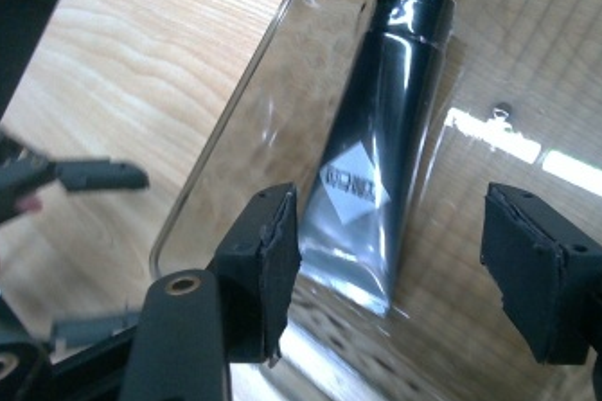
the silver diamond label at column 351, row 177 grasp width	0.025 metres
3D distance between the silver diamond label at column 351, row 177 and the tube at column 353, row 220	0.019 metres
